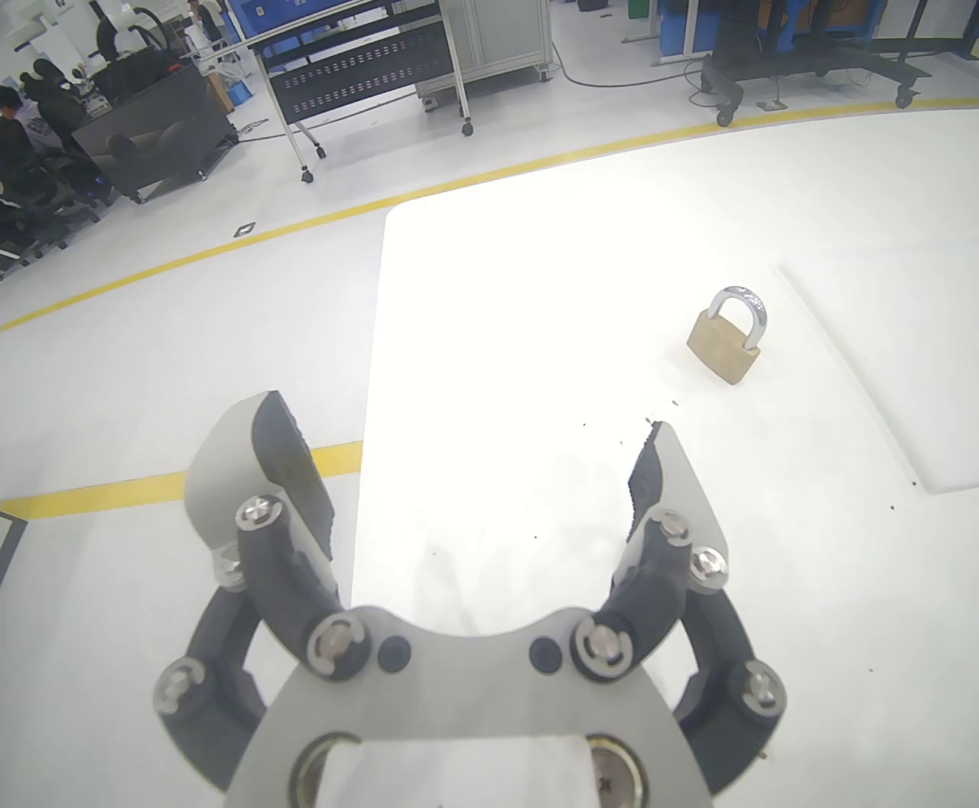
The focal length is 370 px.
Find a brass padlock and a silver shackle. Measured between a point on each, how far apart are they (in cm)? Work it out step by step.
Brass padlock: at (719, 343), depth ≈ 23.9 cm
Silver shackle: at (746, 295), depth ≈ 20.7 cm
Difference across the image ≈ 2.4 cm
Depth difference = 23.9 - 20.7 = 3.2 cm
Total distance = sqrt(difference across the image^2 + depth difference^2) = sqrt(2.4^2 + 3.2^2) = 4.0 cm
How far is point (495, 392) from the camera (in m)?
0.281
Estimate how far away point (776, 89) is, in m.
1.875
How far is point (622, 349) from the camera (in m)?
0.279
